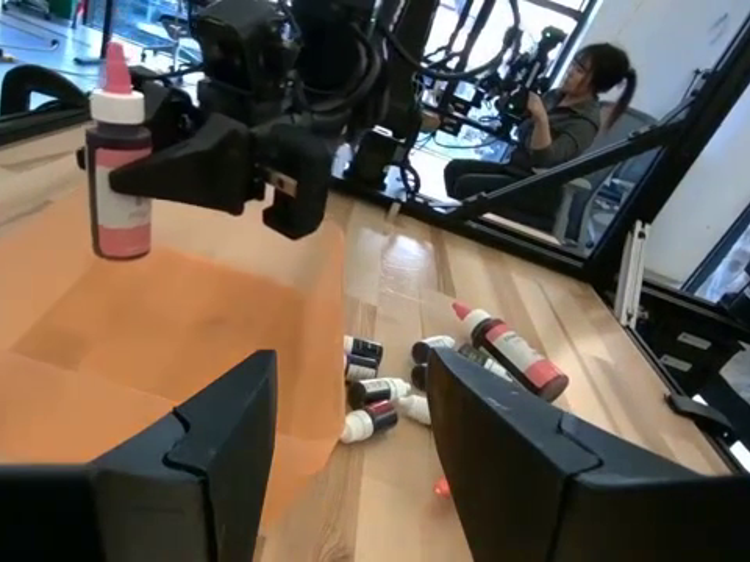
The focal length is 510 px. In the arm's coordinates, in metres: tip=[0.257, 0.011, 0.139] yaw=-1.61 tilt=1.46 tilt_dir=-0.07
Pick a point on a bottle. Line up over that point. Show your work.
Bottle: at (116, 139)
Going straight down, the gripper lands: below the image
Error right in the image ≈ -0.114 m
Error up in the image ≈ 0.189 m
Image right, in the arm's axes = (cos(yaw), sin(yaw)) = (cos(-1.61), sin(-1.61)) = (-0.039, -0.999)
Image up, in the arm's axes = (-sin(yaw), cos(yaw)) = (0.999, -0.039)
Move = error right × image right + error up × image up = -0.114 × (-0.039, -0.999) + 0.189 × (0.999, -0.039) = (0.193, 0.107) m
New position = tip + move = (0.257, 0.011) + (0.193, 0.107) = (0.450, 0.118) m
Length of the move = √(0.193² + 0.107²) = 0.221 m
Already lined up (within 0.02 m)? 0.221 ≥ 0.02, so no
